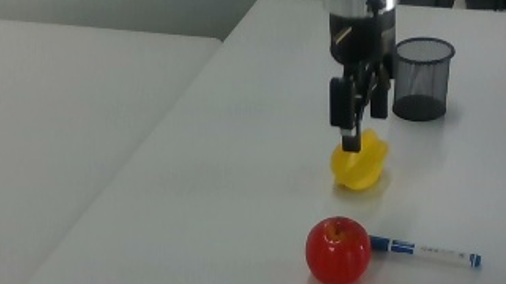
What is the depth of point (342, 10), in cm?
105.9
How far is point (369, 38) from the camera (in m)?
1.077
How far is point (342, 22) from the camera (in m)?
1.079
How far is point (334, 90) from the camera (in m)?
1.093
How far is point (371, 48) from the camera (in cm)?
108.4
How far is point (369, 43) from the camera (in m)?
1.081
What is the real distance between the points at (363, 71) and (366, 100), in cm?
3.3
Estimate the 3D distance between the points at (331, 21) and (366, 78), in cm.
7.9
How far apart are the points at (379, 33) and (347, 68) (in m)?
0.054
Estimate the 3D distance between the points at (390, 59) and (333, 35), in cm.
11.4
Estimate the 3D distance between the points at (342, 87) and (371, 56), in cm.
4.9
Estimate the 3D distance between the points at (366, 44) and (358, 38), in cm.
1.2
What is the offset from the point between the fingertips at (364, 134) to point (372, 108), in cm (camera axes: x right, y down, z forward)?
1.3, -3.6, 2.1
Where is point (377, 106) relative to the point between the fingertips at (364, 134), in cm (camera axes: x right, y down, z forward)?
1.9, -3.8, 1.7
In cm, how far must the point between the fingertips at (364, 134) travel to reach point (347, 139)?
5.9
